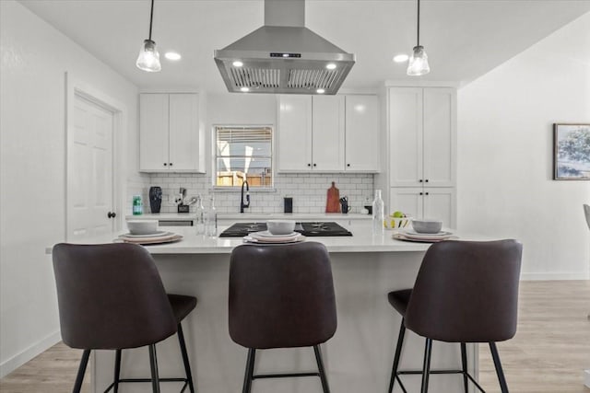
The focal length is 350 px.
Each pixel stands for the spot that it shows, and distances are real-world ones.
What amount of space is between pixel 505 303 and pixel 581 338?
2.22m

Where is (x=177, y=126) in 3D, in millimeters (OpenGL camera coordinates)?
(-1415, 844, -4270)

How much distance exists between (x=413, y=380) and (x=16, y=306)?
8.54 ft

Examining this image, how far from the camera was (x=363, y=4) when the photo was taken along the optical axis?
2445 millimetres

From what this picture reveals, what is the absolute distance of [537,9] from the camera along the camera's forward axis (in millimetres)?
2512

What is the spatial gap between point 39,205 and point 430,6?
317 cm

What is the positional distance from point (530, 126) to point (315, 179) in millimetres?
2903

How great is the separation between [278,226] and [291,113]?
2878mm

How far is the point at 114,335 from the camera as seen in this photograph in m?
1.32

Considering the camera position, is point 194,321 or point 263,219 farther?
point 263,219

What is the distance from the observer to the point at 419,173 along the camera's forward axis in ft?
13.4

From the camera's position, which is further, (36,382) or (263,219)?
(263,219)

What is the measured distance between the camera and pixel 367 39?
3.01 meters

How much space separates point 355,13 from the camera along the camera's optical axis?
2.58 m

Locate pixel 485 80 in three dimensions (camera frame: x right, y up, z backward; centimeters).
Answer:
(249, 152, -463)

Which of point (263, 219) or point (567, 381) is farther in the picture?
point (263, 219)

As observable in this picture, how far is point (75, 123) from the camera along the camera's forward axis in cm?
319

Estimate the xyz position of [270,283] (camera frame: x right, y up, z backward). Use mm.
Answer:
(-89, -316, -1293)

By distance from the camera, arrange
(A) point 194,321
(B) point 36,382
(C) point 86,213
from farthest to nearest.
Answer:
(C) point 86,213
(B) point 36,382
(A) point 194,321

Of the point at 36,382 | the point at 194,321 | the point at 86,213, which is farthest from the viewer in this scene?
the point at 86,213

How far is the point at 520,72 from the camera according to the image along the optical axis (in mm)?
4652

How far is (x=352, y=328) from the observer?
6.13 feet

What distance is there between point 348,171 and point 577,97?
3264 mm
